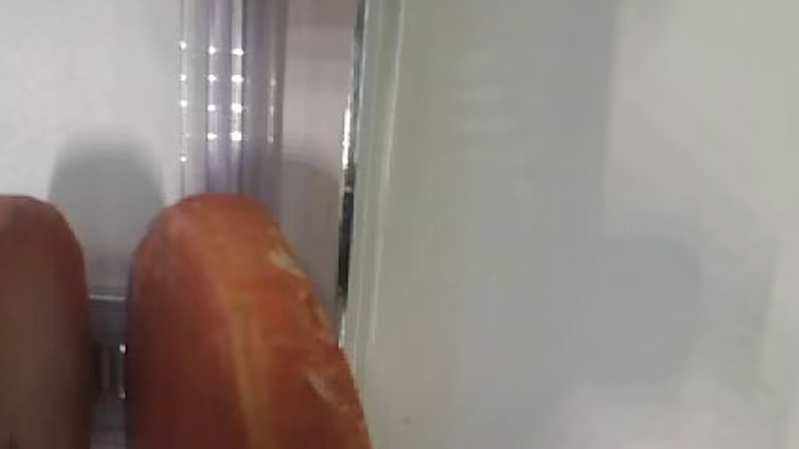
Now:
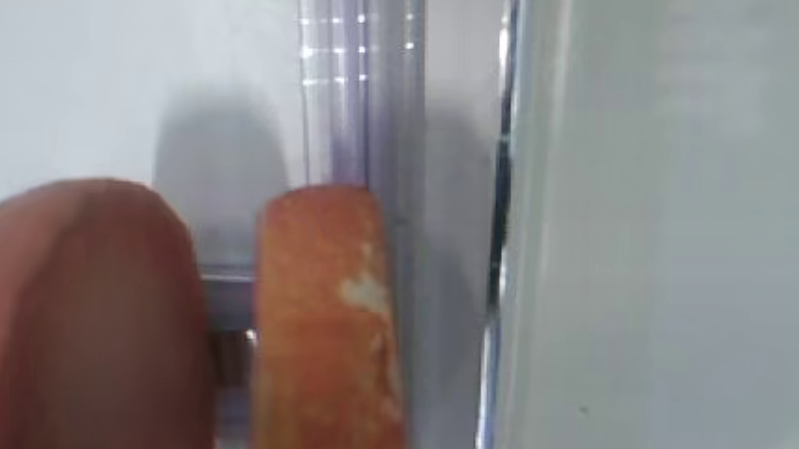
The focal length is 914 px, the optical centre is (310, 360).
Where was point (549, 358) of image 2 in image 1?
[380, 375]
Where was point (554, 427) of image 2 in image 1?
[384, 435]
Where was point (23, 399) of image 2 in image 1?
out of view
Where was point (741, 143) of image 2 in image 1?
[525, 205]
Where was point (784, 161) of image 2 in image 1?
[556, 221]
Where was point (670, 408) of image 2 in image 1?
[475, 419]
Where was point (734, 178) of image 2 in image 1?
[520, 232]
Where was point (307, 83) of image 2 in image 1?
[187, 136]
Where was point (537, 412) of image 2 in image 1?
[371, 422]
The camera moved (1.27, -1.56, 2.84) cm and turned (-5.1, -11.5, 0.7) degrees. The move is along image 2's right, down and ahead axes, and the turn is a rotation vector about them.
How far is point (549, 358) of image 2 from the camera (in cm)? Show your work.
Same point in image 1: (380, 375)
Lens distortion: small
Without the rotation = (380, 375) rotated by (5.1, 11.5, -0.7) degrees = (570, 290)
Shift in y = 290 − 358 = -68 px
Pixels from centre = 290 − 360 = -70 px
Depth = (focal length × move down − pixels from centre × move ahead) / shift = (914 × (-1.56) − (-70) × 2.84) / (-68) = (-1425.84 − (-198.8)) / (-68) = -1227.04 / (-68) = 18.0 cm
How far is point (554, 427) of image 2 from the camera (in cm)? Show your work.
Same point in image 1: (384, 435)
Lens distortion: small
Without the rotation = (384, 435) rotated by (5.1, 11.5, -0.7) degrees = (574, 352)
Shift in y = 352 − 427 = -75 px
Pixels from centre = 352 − 360 = -8 px
Depth = (focal length × move down − pixels from centre × move ahead) / shift = (914 × (-1.56) − (-8) × 2.84) / (-75) = (-1425.84 − (-22.72)) / (-75) = -1403.12 / (-75) = 18.7 cm
